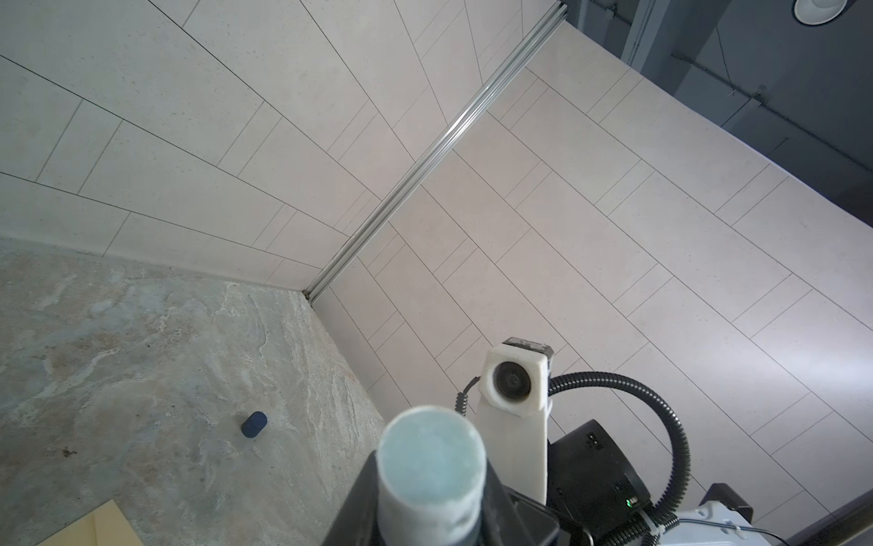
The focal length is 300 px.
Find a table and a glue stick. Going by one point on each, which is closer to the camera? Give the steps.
Table: at (141, 331), depth ≈ 43.3 cm
Glue stick: at (432, 454), depth ≈ 6.8 cm
Depths: 6.8 < 43.3
Closer: glue stick
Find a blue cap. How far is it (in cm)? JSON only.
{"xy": [253, 423], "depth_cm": 44.0}
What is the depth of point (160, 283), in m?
0.512
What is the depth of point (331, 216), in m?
0.762
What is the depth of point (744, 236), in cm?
60.0
